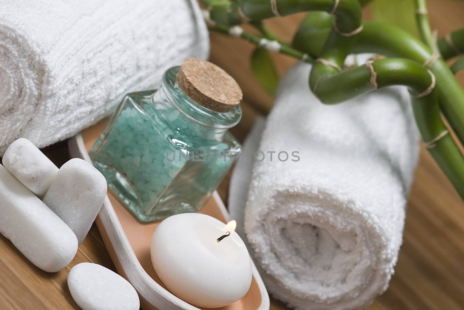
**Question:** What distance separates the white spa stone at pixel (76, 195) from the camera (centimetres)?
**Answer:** 30.3 cm

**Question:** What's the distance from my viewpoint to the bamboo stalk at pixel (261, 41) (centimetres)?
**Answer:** 45.6 cm

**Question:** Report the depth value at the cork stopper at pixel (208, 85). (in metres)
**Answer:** 0.341 m

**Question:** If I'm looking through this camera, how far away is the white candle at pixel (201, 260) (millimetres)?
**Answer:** 309 mm

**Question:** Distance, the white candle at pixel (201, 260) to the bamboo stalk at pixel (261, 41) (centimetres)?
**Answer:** 19.3 cm

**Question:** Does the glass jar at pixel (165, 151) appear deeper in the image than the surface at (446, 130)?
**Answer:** No

